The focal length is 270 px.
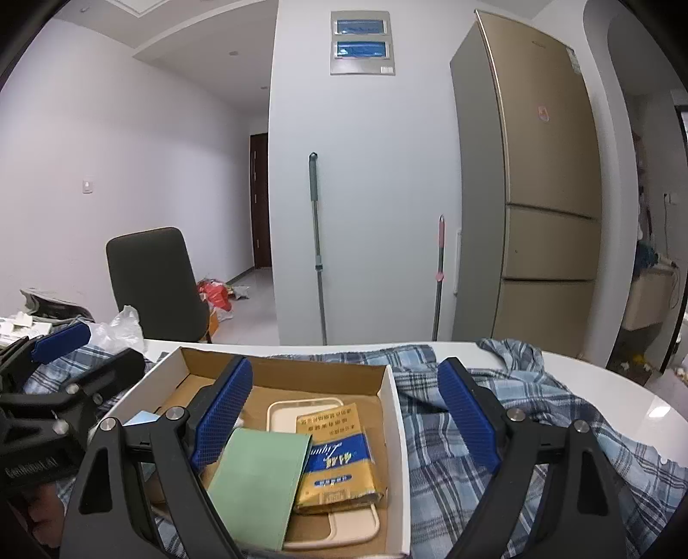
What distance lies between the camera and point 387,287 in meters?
1.315

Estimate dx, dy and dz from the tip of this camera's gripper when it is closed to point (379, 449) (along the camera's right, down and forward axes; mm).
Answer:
(29, 98, 59)

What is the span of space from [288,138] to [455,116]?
33.41 inches

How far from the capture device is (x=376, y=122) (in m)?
1.088

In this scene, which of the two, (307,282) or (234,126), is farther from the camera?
(234,126)

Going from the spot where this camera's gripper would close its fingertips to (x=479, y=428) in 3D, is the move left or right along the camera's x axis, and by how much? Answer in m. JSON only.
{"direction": "right", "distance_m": 0.044}

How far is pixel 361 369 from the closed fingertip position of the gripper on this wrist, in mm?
128

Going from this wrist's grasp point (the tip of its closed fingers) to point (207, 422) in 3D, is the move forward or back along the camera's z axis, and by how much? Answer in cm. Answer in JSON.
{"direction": "back", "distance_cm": 6.1}

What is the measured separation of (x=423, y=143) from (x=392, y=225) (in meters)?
0.445

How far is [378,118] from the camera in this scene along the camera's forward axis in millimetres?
1082

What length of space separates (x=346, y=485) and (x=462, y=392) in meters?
0.107

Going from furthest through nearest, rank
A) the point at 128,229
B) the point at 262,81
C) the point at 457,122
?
the point at 262,81 → the point at 128,229 → the point at 457,122

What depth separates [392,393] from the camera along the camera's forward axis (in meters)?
0.204

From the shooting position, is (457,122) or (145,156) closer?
(457,122)

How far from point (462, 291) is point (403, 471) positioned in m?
1.202

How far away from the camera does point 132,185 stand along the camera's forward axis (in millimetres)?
1451

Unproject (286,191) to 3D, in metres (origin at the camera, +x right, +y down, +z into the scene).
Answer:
(-0.278, -0.467, 1.221)

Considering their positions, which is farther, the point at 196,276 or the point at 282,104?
the point at 196,276

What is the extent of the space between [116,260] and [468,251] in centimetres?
148.1

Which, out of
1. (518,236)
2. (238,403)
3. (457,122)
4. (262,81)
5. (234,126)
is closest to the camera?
(238,403)

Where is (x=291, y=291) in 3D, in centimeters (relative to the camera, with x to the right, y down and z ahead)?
(-26.9, 2.1, 136.4)

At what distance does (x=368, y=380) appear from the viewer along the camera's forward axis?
0.822 ft

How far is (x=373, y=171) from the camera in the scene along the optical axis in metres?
1.163

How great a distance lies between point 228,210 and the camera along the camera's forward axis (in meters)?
3.160

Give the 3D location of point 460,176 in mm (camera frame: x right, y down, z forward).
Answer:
(575, -542, 1125)

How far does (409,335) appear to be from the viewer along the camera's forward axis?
1.381 m

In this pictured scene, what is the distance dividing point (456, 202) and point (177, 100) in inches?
103.89
